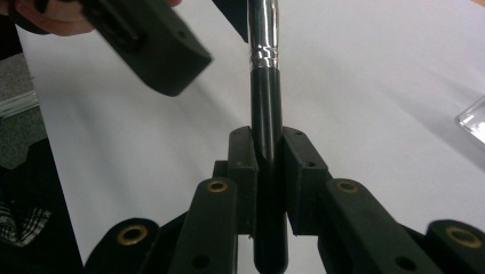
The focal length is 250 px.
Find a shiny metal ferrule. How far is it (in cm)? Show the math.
Location: (257, 11)
Edges: (248, 34), (277, 34)
Size in pixels = 277 - 248 = 29 px
Physical size ≈ 1.0 cm
Distance = focal length * physical size / size in pixels = 250 * 1.0 / 29 = 8.6 cm
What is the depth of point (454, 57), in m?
0.26
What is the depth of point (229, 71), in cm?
24.5
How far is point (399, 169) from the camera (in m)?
0.19
